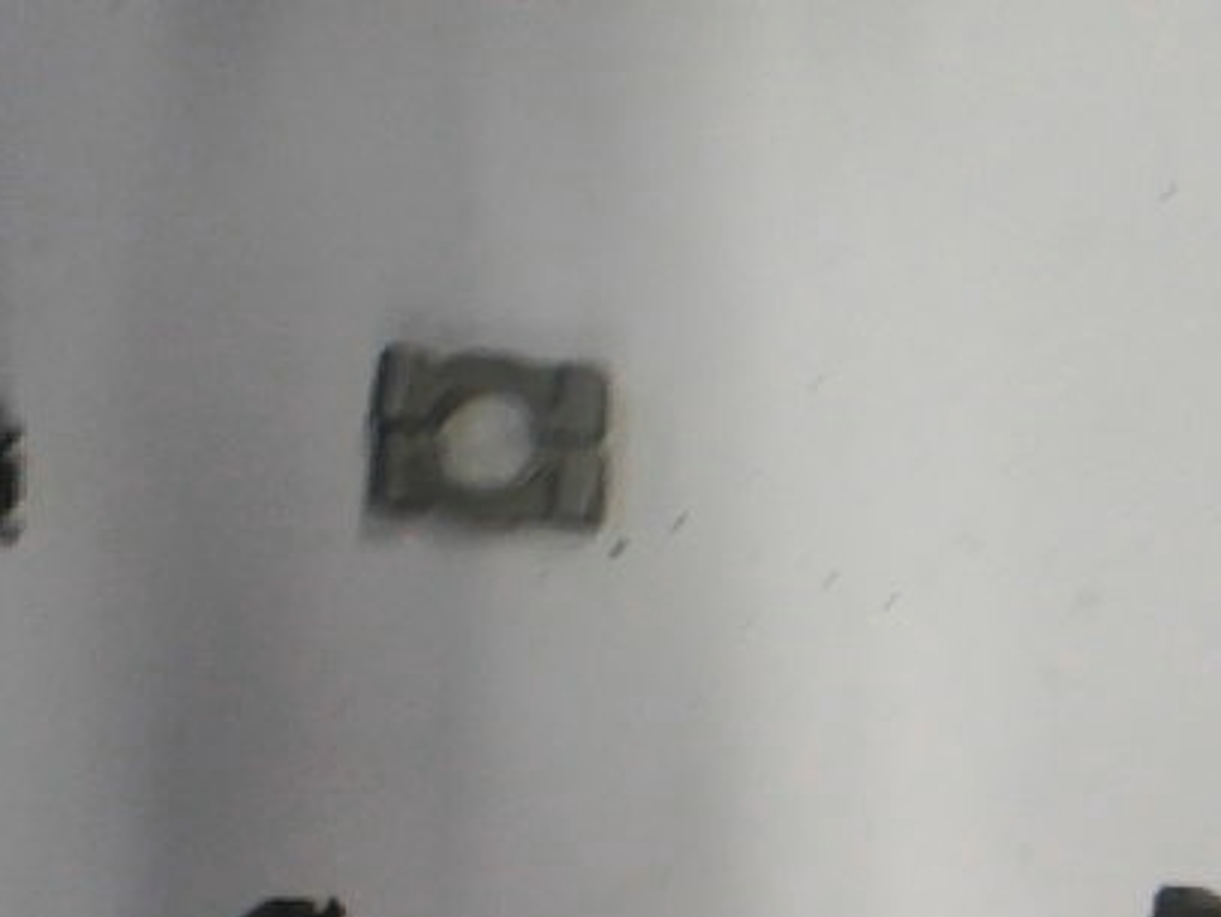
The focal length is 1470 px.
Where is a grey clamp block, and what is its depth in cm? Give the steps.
Position in the image: (557, 488)
Opposite edges: (372, 430), (603, 447)
Span in pixels = sqrt((603 - 372)**2 + (447 - 430)**2) = 232 px
Real span ~ 5.2 cm
Distance = focal length * real span / span in pixels = 1470 * 5.2 / 232 = 32.9 cm
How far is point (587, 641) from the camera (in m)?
0.327
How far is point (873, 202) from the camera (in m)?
0.341
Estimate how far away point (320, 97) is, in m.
0.357
